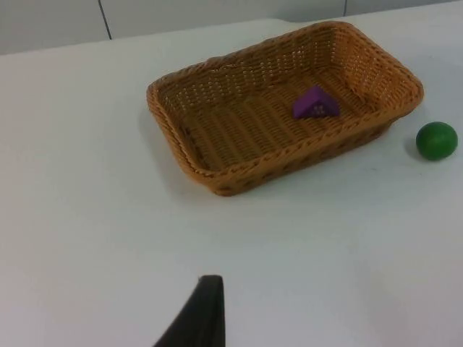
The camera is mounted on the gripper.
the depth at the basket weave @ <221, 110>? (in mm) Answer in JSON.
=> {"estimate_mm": 619}
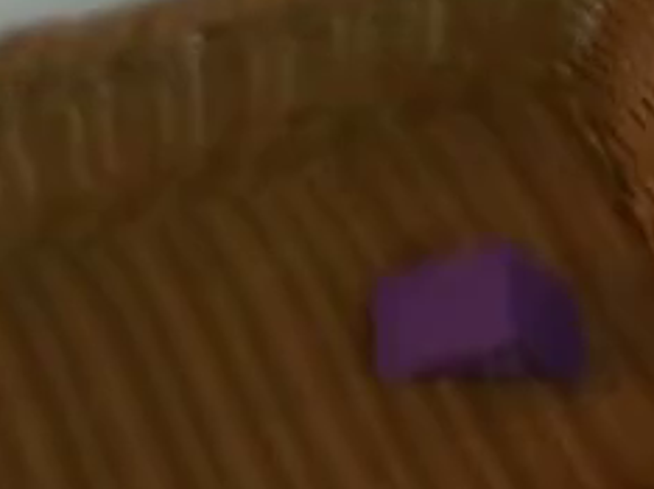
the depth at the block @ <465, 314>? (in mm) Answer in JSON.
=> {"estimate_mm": 464}
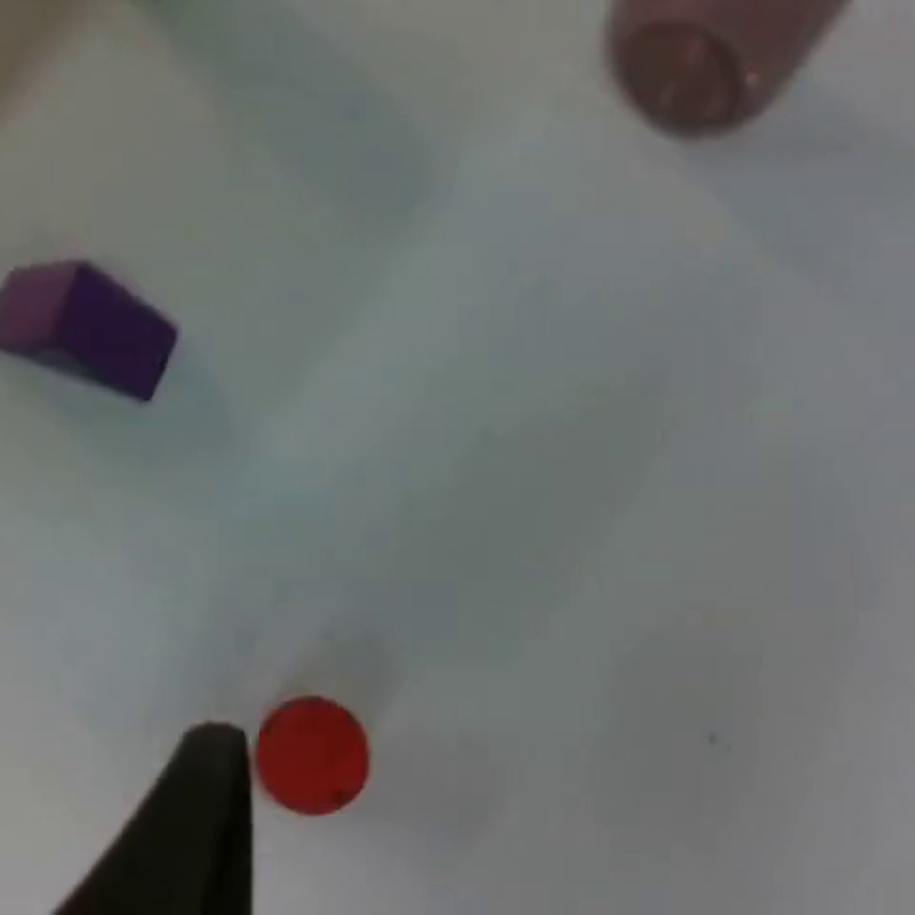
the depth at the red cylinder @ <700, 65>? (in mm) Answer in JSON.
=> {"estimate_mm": 383}
